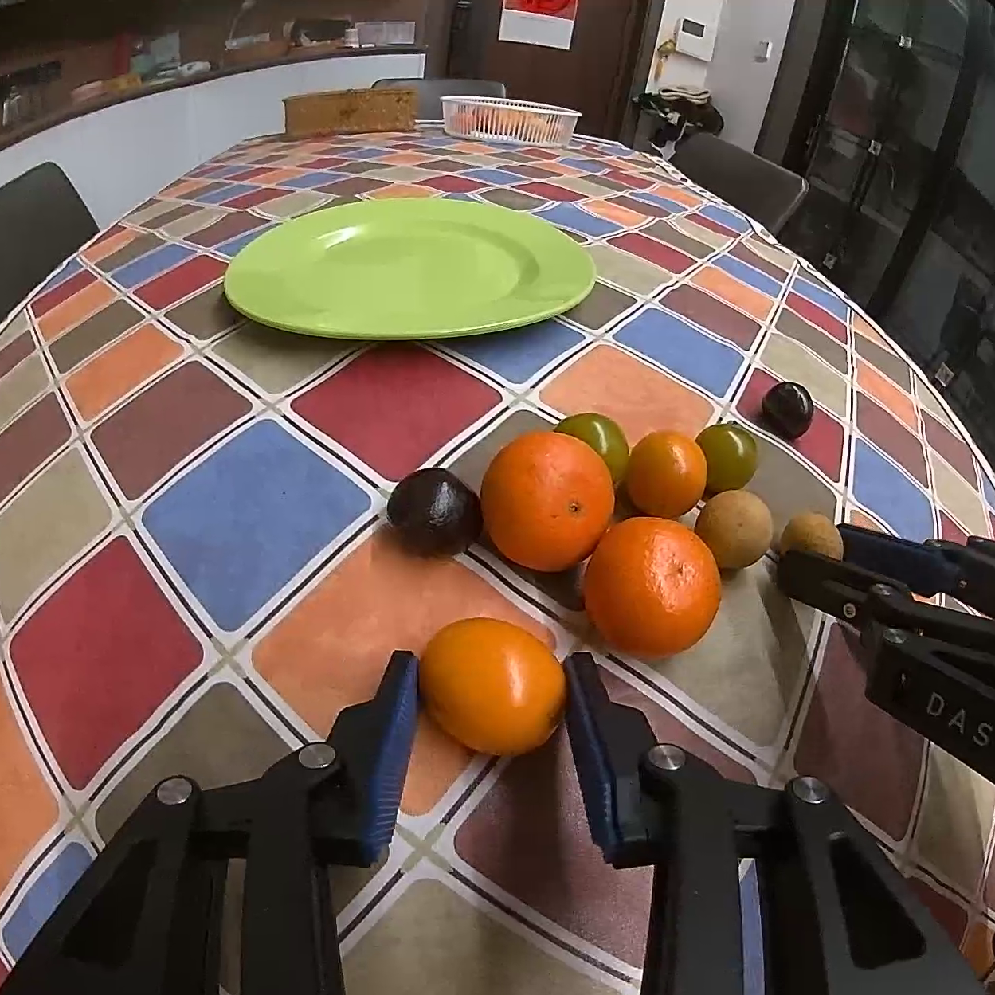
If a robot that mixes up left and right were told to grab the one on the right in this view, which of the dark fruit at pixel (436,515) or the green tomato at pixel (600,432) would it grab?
the dark fruit
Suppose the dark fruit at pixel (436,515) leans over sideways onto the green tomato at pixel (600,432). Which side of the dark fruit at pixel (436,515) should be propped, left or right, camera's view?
right
